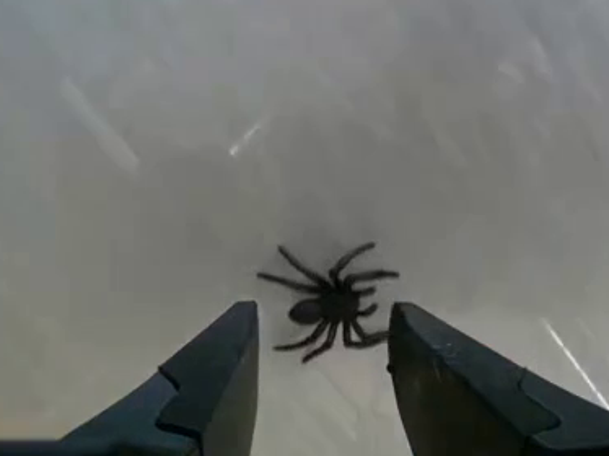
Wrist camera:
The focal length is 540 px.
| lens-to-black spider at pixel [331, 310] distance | 13.0 centimeters |
